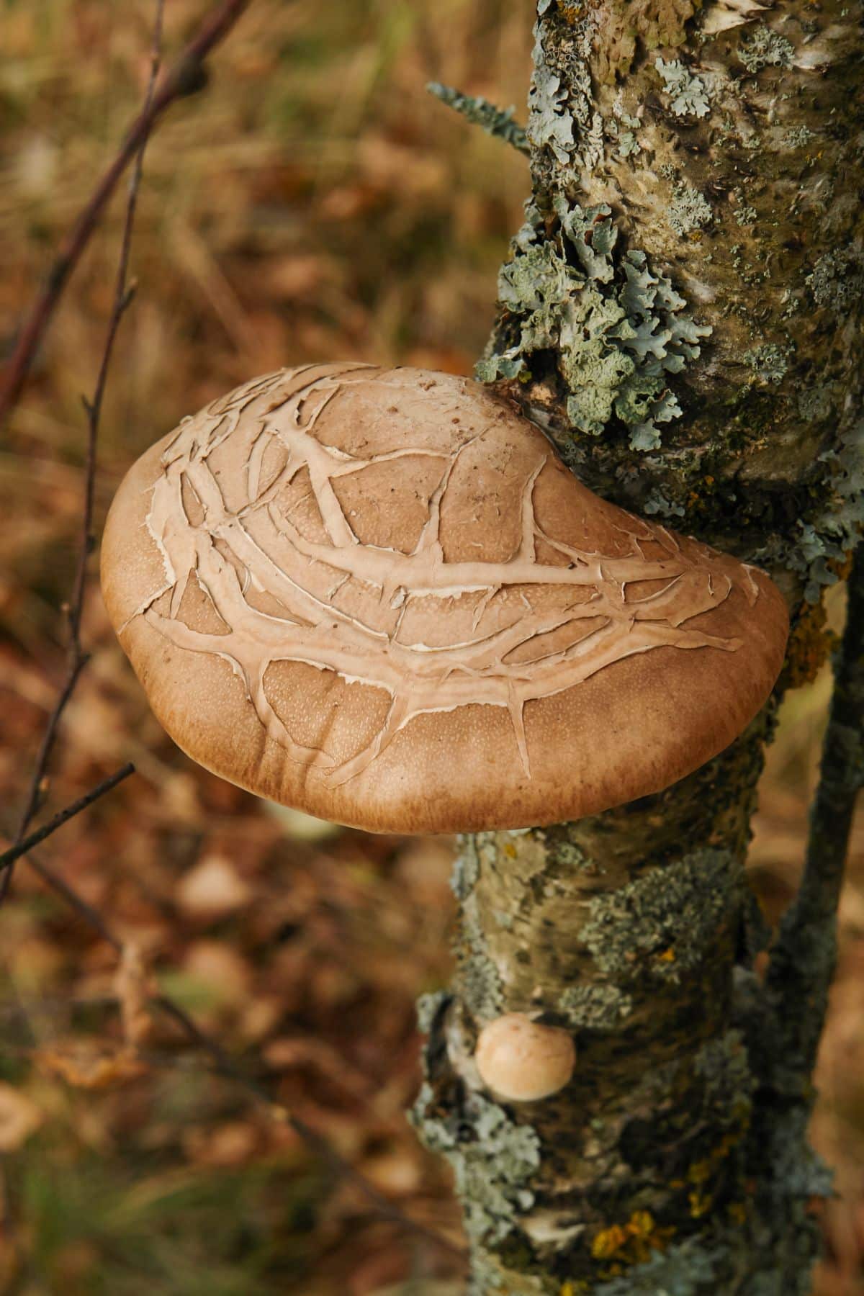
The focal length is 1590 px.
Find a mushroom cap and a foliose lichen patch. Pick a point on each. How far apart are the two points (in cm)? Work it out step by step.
Mushroom cap: at (424, 608), depth ≈ 30.5 cm
Foliose lichen patch: at (595, 322), depth ≈ 30.7 cm
Difference in the image plane ≈ 6.4 cm
Depth difference = 30.7 - 30.5 = 0.2 cm
Straight-line distance = √(difference in the image plane² + depth difference²) = √(6.4² + 0.2²) = 6.4 cm
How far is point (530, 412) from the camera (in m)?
0.329
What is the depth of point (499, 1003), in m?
0.387
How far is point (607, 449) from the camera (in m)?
0.322
